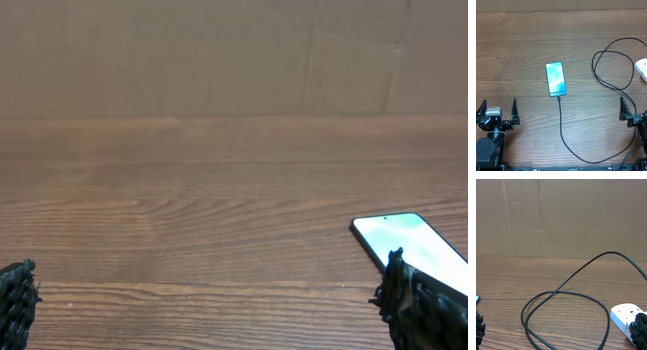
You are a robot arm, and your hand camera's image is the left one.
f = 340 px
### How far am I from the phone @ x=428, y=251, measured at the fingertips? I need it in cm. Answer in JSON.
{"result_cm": 30.7}

